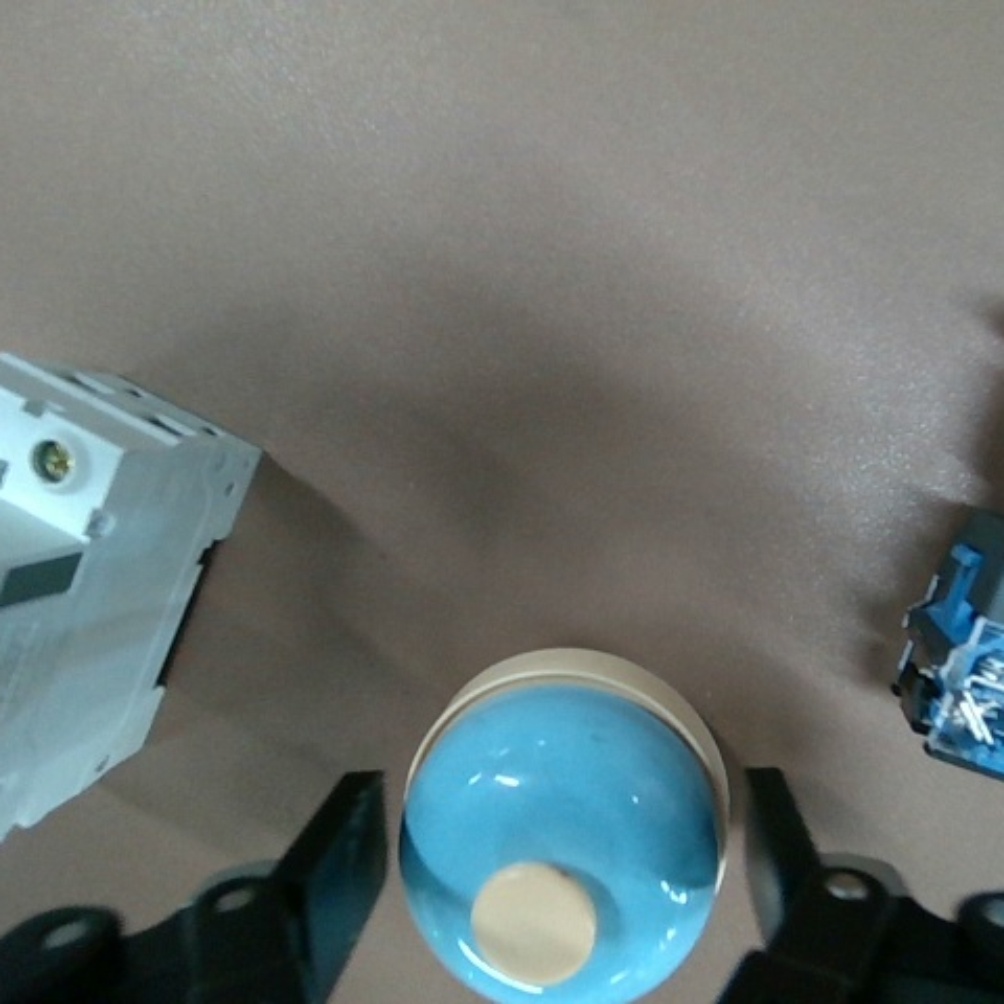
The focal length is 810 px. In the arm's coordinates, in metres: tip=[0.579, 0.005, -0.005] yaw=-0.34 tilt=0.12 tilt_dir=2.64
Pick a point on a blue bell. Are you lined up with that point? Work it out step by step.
Blue bell: at (561, 848)
Where the gripper would land: (562, 800)
Error right in the image ≈ 0.006 m
Error up in the image ≈ 0.010 m, after correcting for the viewing angle (in raw pixels, the point is below the landing spot)
Image right, in the arm's axes = (cos(yaw), sin(yaw)) = (cos(-0.34), sin(-0.34)) = (0.943, -0.333)
Image up, in the arm's axes = (-sin(yaw), cos(yaw)) = (0.333, 0.943)
Move = error right * image right + error up * image up = 0.006 * (0.943, -0.333) + 0.010 * (0.333, 0.943) = (0.009, 0.007) m
New position = tip + move = (0.579, 0.005) + (0.009, 0.007) = (0.588, 0.012) m
Distance to move = sqrt(0.009^2 + 0.007^2) = 0.011 m
Lined up (within 0.02 m)? 0.011 < 0.02, so yes
